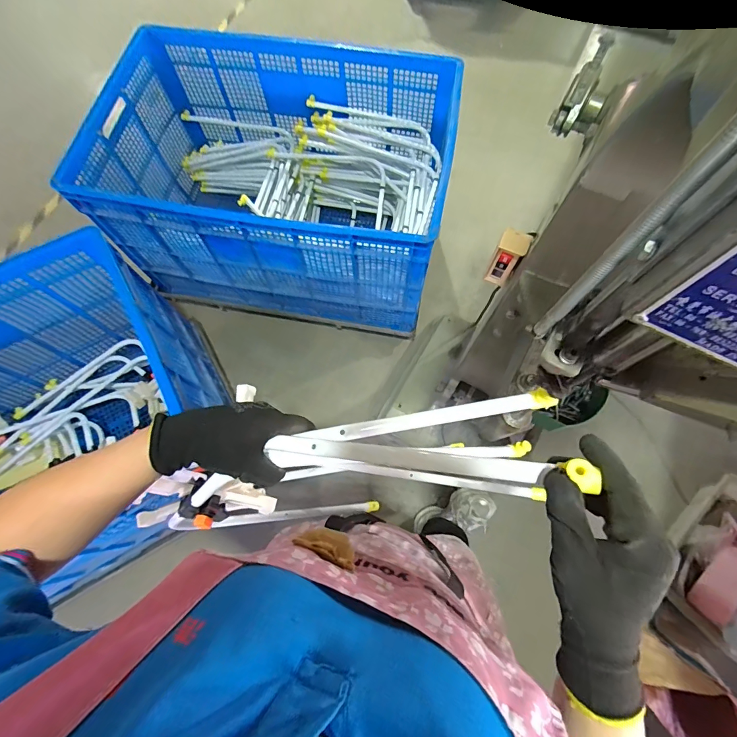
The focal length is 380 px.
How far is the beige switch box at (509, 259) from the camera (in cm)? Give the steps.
Edge pixels: (520, 231), (494, 284)
Physical span ≈ 10.6 cm
Span in the image = √((520 − 494)² + (284 − 231)²) = 59 px
Distance from the camera = focal length × physical span ÷ span in the image = 380 × 10.6 ÷ 59 = 68.3 cm
